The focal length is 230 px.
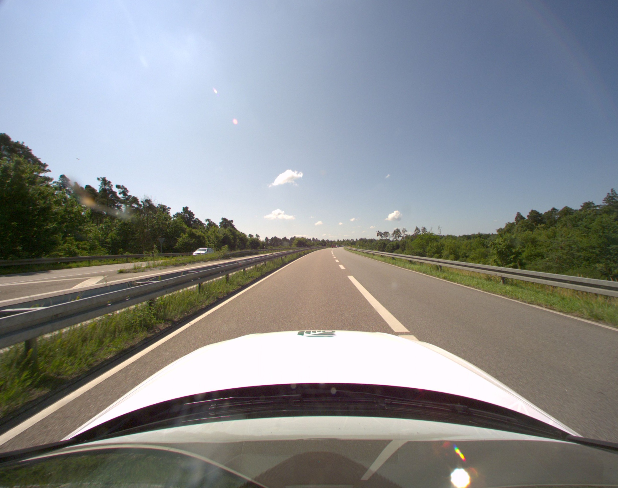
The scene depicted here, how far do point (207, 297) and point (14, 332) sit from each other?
4.10m

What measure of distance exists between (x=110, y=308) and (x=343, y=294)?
17.4 feet

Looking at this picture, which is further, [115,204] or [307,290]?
[115,204]

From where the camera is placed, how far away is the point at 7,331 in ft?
7.77

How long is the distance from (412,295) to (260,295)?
14.9ft

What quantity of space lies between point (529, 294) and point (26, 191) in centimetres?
2634

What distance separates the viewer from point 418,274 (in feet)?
37.2

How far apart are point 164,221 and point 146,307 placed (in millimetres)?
53124

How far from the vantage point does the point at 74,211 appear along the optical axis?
28097mm

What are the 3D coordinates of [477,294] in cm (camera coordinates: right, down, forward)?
(488, 153, 686)

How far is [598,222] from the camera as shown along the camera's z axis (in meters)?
30.3

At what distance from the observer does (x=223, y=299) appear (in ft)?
21.2

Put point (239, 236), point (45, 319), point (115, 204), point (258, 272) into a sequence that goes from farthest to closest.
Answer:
point (239, 236)
point (115, 204)
point (258, 272)
point (45, 319)

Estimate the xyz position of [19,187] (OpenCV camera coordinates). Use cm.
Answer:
(-1925, -355, 1514)

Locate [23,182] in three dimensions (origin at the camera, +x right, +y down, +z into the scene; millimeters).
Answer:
(-18833, -3869, 15011)

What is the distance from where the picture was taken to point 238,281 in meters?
9.03

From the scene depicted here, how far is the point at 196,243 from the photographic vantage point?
4545 centimetres

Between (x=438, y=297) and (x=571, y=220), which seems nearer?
(x=438, y=297)

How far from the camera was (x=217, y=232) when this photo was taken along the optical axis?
61558mm

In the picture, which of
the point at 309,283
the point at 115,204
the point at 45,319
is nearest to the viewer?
the point at 45,319

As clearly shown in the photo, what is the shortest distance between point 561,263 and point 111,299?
141ft

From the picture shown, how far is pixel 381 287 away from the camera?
823 cm

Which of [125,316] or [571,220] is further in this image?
[571,220]
